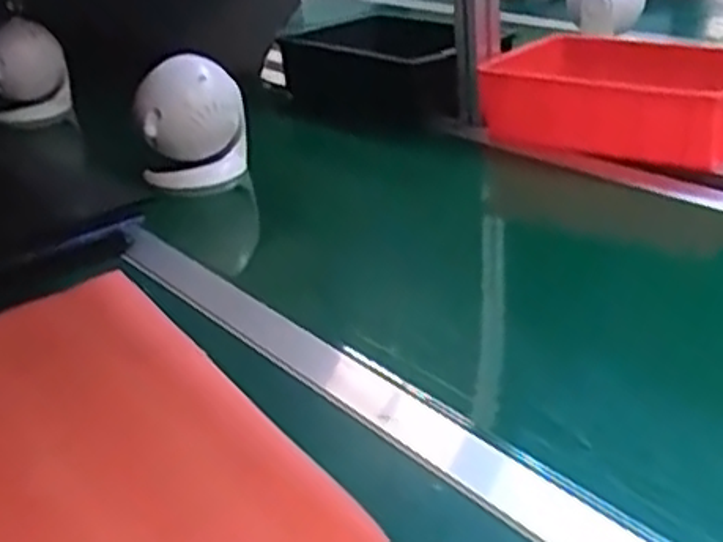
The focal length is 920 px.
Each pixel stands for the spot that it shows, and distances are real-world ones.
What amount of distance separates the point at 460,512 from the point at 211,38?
3.260ft

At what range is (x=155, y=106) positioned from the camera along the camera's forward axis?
0.966 meters

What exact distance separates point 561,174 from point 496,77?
5.55 inches

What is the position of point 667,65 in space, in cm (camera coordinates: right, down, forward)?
(36.6, -24.7, 110.0)

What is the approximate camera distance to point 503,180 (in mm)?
1158

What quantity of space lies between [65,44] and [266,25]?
295mm

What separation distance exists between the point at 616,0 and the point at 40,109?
2.775ft

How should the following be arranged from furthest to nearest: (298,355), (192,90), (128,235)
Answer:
(298,355) > (192,90) > (128,235)

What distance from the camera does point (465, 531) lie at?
0.502 m

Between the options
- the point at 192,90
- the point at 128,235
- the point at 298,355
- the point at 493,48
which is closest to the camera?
the point at 128,235

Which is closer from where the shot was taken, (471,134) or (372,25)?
(471,134)

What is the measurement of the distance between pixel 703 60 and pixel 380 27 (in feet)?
1.505

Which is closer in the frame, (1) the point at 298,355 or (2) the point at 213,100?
(2) the point at 213,100

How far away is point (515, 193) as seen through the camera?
1.159m

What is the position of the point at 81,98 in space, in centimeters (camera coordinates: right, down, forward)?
(-40.4, -24.9, 133.9)

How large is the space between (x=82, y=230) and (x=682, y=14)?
1.553 meters

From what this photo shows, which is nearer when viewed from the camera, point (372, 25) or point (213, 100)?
point (213, 100)

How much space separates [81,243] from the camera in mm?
839

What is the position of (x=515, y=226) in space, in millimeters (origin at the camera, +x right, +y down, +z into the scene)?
(197, -57, 1174)

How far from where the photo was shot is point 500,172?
3.789 ft

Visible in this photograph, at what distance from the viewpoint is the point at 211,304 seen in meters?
1.086

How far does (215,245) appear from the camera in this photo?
1037 millimetres

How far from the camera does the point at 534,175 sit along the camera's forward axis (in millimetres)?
1138
